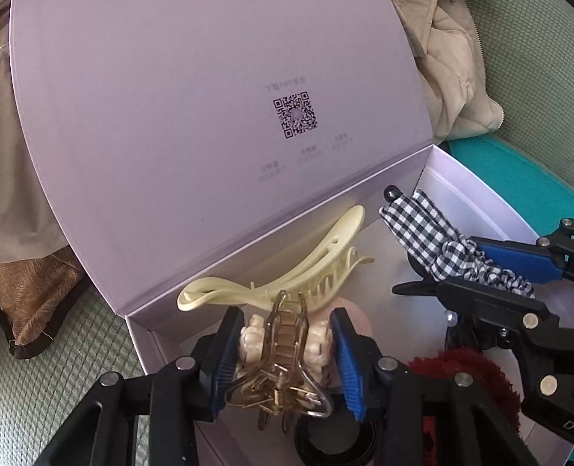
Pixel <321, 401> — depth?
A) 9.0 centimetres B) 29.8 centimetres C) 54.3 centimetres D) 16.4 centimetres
A
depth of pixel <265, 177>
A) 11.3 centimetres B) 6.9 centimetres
A
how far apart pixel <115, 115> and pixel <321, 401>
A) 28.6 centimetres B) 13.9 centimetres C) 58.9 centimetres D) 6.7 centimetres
B
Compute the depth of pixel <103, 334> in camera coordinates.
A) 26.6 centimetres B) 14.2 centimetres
B
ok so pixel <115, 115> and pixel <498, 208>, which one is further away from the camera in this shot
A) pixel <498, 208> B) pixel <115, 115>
A
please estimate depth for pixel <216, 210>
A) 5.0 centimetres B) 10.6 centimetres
B
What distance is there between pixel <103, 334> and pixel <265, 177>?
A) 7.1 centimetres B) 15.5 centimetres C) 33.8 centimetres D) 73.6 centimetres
B
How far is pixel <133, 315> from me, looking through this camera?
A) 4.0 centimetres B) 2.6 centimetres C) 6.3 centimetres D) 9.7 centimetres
D
